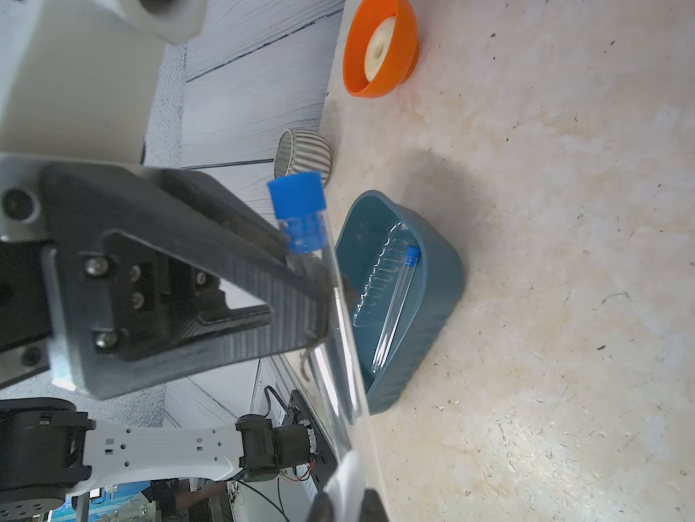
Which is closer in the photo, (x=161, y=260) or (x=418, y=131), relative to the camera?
(x=161, y=260)

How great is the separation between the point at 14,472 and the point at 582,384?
19.47 inches

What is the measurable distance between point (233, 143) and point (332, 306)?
0.58m

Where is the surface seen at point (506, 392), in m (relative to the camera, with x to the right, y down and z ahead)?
(0.138, 0.107, 0.295)

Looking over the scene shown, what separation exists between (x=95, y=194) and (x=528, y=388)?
1.005ft

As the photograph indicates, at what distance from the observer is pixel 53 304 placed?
0.10 meters

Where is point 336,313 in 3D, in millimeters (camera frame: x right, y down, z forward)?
(-3, 15, 99)

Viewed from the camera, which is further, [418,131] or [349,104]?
[349,104]

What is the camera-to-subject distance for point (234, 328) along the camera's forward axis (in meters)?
0.10

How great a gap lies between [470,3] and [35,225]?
0.42m

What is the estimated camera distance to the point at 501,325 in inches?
12.09

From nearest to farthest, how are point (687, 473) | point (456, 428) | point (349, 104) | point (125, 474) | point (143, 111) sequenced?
point (143, 111) < point (687, 473) < point (456, 428) < point (125, 474) < point (349, 104)

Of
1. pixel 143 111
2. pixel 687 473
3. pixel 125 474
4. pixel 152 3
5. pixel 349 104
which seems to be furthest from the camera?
pixel 349 104

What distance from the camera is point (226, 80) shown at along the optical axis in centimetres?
57.4

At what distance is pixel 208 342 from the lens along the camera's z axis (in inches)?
3.94

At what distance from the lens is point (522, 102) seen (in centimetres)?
31.4

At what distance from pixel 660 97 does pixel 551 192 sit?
0.08 metres

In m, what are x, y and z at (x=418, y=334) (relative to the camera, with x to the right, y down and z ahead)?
(0.069, 0.069, 0.337)

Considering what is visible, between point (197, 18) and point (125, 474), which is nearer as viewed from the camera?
point (197, 18)

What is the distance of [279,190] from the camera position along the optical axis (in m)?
0.10

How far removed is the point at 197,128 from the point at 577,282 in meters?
0.56

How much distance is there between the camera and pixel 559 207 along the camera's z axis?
0.906 feet

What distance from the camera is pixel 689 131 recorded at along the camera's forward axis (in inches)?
8.57
